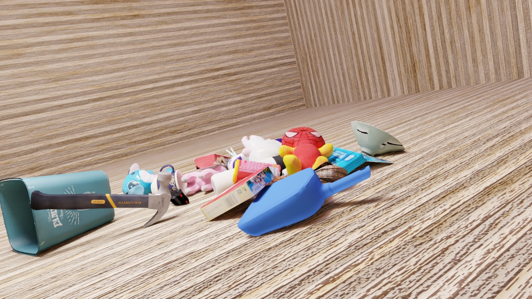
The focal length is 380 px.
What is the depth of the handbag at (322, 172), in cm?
94.2
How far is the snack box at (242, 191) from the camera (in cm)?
91.8
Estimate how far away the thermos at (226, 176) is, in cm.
108.6
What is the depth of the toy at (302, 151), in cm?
106.2
